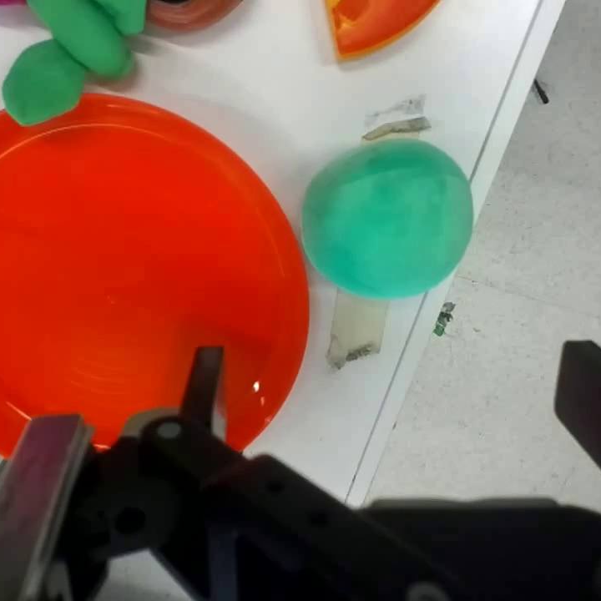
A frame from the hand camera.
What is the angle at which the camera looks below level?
74°
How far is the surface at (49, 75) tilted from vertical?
60°
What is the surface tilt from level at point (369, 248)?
15°
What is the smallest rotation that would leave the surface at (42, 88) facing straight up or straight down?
26°
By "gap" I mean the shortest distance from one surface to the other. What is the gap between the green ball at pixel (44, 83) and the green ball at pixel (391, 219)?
98 mm
